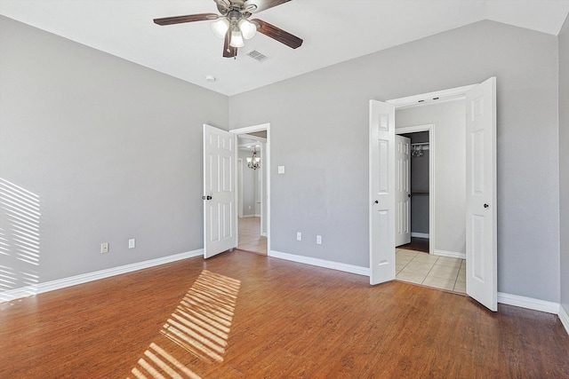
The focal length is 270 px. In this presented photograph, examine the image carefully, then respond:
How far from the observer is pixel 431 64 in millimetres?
3041

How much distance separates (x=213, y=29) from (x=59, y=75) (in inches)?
83.9

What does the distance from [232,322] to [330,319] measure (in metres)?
0.84

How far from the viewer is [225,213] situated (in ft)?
15.4

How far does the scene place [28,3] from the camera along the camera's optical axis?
2521 mm

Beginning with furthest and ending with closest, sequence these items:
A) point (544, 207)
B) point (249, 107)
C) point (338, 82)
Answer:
point (249, 107) → point (338, 82) → point (544, 207)

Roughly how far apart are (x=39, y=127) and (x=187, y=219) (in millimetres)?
2147

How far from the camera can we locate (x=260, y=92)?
4.59 m

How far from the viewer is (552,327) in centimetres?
219

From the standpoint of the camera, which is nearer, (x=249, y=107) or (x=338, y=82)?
(x=338, y=82)

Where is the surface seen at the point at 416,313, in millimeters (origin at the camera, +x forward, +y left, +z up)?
(2443, -1192, -1124)

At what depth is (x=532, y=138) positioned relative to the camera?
251 centimetres

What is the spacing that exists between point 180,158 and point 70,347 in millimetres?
2837

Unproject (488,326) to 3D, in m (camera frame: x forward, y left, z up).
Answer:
(2.22, -1.68, -1.12)

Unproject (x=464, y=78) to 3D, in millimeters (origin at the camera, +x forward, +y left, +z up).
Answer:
(2852, -1897, 1171)

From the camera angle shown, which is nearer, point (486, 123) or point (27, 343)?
point (27, 343)

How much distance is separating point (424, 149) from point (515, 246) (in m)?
3.66

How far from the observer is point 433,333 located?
2123 millimetres

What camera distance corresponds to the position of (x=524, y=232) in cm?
256

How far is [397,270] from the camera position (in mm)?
3703

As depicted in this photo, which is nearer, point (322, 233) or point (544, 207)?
point (544, 207)

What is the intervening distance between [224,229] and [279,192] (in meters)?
1.19

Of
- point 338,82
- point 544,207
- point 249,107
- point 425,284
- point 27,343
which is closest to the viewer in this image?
point 27,343
